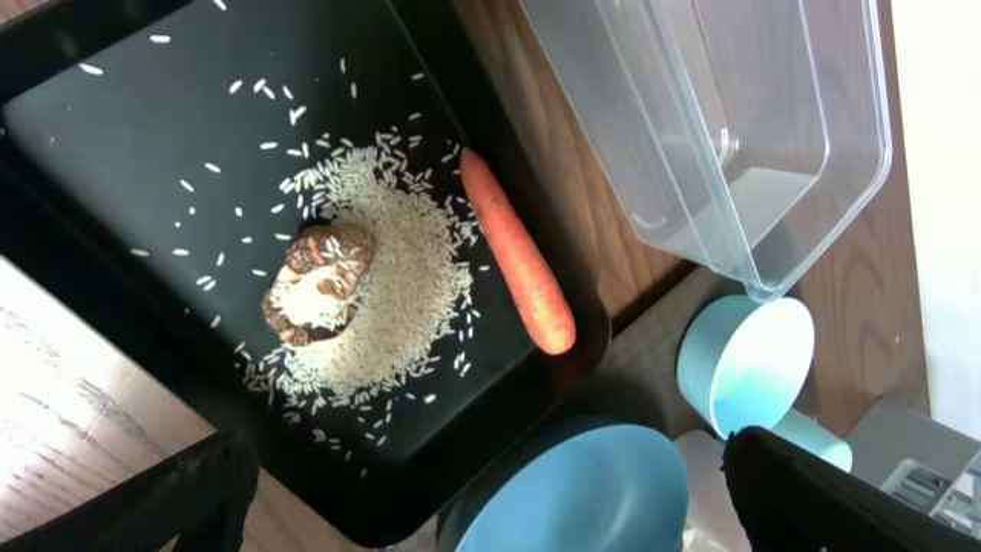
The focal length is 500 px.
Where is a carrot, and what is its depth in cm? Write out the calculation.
Location: (520, 273)
Edge pixels: (472, 150), (563, 353)
Apparent size = √((563 − 472)² + (353 − 150)²) = 222 px
Actual size ≈ 13.2 cm
Depth = focal length × actual size ÷ apparent size = 500 × 13.2 ÷ 222 = 29.7 cm
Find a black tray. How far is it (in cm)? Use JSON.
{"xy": [108, 154], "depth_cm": 19.9}
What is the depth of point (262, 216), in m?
0.232
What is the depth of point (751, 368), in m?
0.419
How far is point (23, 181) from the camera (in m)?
0.190
